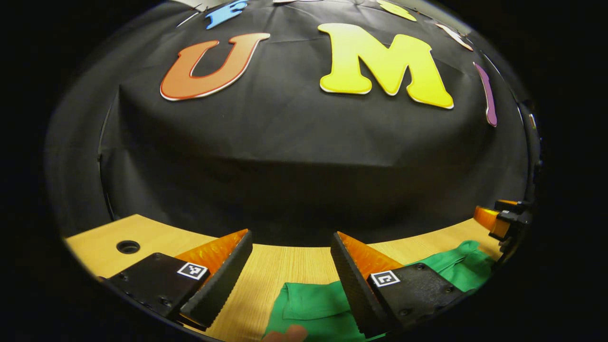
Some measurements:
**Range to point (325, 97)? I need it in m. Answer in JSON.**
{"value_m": 0.246}

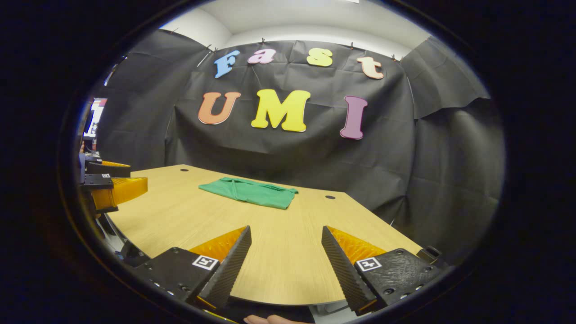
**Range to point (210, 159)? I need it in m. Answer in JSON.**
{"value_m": 0.877}

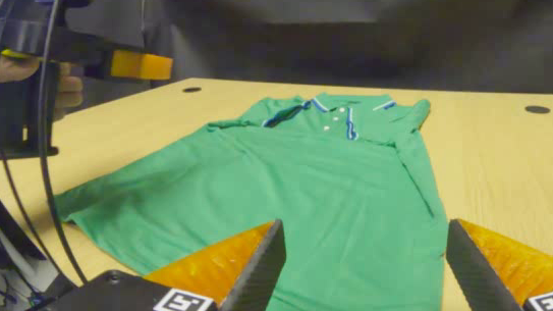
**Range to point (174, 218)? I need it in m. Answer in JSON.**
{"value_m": 0.340}

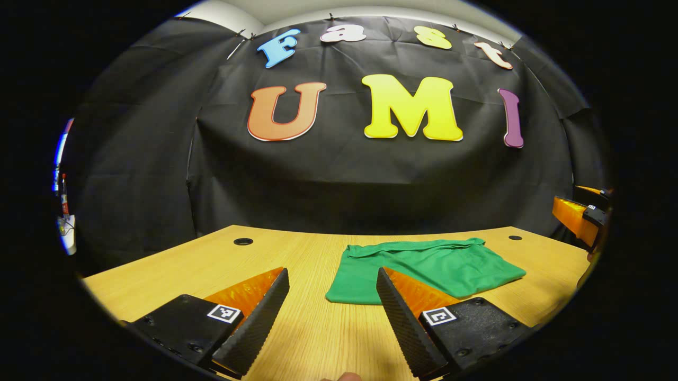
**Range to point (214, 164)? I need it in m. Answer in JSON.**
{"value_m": 0.551}

